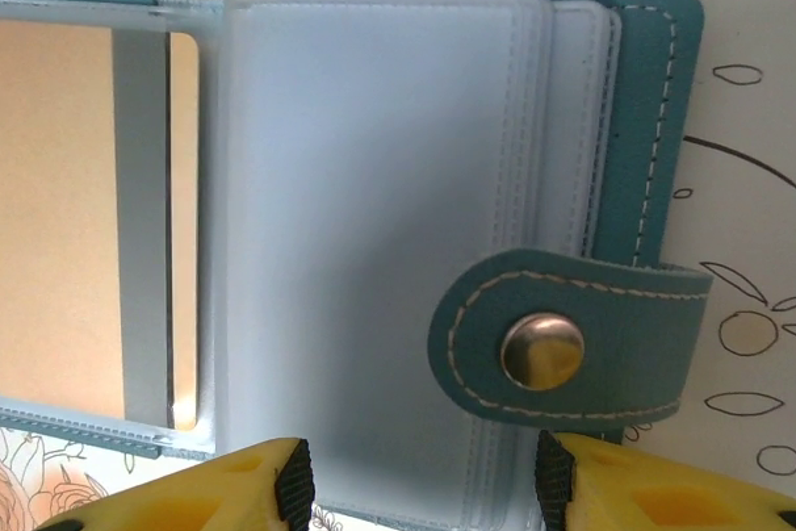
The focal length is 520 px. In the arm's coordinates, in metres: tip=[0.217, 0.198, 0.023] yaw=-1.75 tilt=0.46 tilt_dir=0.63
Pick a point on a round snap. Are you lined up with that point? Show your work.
Round snap: pixel (541, 352)
Going straight down, the gripper lands at: (434, 446)
Offset right in the image ≈ 0.021 m
Offset up in the image ≈ 0.024 m
Image right, in the arm's axes = (cos(yaw), sin(yaw)) = (cos(-1.75), sin(-1.75)) = (-0.178, -0.984)
Image up, in the arm's axes = (-sin(yaw), cos(yaw)) = (0.984, -0.178)
Move = offset right × image right + offset up × image up = 0.021 × (-0.178, -0.984) + 0.024 × (0.984, -0.178) = (0.020, -0.025) m
Goal = tip + move = (0.217, 0.198) + (0.020, -0.025) = (0.237, 0.173) m
Length of the move = √(0.020² + (-0.025)²) = 0.032 m
Lined up (within 0.02 m)? 0.032 ≥ 0.02, so no
